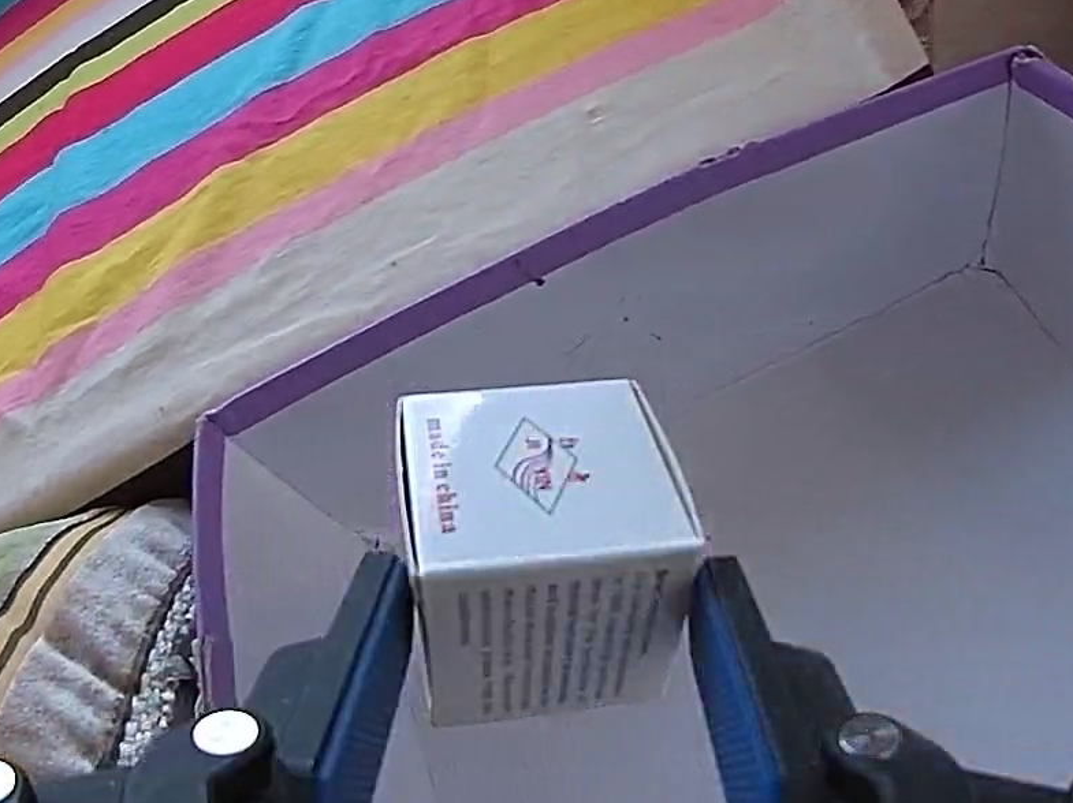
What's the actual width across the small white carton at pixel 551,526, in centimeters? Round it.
Around 4cm.
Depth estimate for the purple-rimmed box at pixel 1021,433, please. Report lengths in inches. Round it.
Around 11in.
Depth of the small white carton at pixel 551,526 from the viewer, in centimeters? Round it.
Around 11cm.
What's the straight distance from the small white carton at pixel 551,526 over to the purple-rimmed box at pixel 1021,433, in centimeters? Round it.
Around 24cm.
